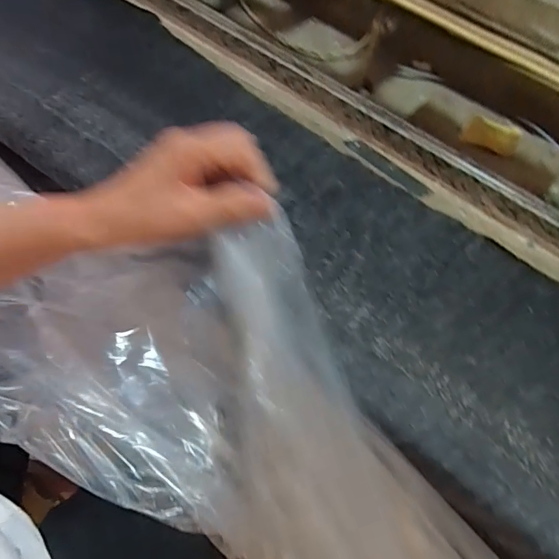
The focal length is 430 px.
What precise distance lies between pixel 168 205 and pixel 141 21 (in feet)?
1.108

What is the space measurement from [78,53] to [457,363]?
1.659 feet

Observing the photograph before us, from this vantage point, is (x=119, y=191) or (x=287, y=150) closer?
(x=119, y=191)

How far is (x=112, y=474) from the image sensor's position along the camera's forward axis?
14.29 inches

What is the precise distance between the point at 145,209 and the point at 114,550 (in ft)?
1.119

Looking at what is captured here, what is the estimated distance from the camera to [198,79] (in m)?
0.472

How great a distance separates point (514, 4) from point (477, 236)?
17.1 cm

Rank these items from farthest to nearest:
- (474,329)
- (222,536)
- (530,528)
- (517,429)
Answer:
(222,536) → (474,329) → (517,429) → (530,528)

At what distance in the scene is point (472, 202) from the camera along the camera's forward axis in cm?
41.0

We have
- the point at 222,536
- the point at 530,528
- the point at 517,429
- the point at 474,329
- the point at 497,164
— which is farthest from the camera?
the point at 497,164

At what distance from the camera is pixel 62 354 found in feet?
1.349

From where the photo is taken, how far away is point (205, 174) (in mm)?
307

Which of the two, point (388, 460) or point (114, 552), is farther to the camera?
point (114, 552)

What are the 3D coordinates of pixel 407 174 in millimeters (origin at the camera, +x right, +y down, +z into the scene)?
(125, -101, 425)

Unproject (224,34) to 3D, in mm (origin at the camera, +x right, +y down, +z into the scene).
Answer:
(-61, -267, 486)

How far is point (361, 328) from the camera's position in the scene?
34.0 centimetres

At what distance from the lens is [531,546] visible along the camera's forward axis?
0.912 ft

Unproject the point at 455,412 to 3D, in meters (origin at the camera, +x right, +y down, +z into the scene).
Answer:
(0.130, 0.098, 0.309)

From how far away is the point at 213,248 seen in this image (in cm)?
32.0

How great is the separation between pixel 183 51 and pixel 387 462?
484 mm

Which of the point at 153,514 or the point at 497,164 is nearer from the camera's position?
the point at 153,514

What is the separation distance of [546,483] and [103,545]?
398 mm

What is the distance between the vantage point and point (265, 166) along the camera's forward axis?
313mm
